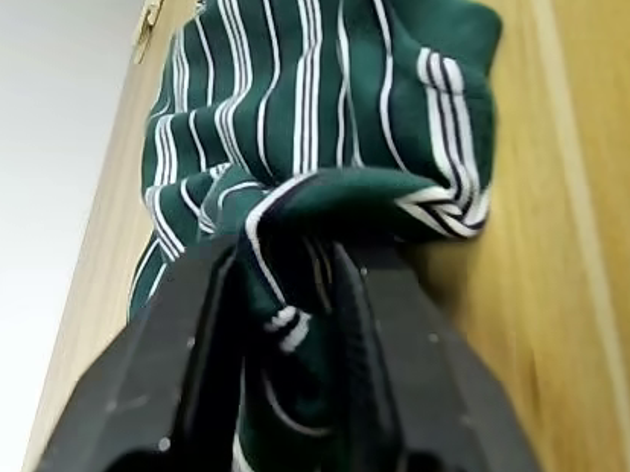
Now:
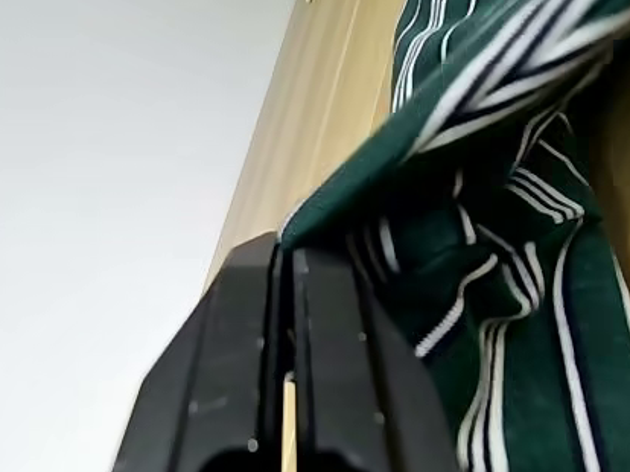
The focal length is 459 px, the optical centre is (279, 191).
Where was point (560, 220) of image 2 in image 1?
moved
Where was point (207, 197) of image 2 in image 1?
[44, 276]
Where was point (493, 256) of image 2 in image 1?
moved
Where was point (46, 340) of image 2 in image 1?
out of view
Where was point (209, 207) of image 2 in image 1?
[46, 287]
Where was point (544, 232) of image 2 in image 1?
moved
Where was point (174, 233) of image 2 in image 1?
[5, 323]
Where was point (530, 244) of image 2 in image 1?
moved
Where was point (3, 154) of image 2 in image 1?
out of view
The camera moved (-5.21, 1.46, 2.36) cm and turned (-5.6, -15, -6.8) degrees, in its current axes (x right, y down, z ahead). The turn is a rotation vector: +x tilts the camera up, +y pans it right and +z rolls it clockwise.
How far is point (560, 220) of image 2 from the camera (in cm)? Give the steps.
In image 1: it moved, so can't triangulate
Estimated depth ~ 8.4 cm
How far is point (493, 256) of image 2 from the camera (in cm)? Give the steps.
In image 1: it moved, so can't triangulate
Estimated depth ~ 8.5 cm
